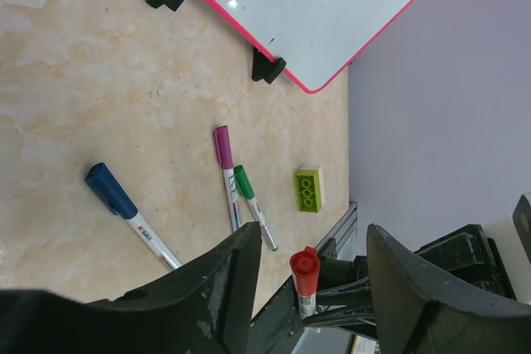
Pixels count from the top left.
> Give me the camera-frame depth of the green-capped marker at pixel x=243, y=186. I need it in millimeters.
364 millimeters
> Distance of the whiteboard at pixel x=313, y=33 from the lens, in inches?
14.9 inches
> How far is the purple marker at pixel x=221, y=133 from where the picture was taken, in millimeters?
320 millimeters
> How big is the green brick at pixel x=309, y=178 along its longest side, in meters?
0.071 meters
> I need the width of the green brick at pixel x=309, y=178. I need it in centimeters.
4.1 centimeters
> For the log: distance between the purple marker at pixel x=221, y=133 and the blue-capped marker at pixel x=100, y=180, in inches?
5.2 inches
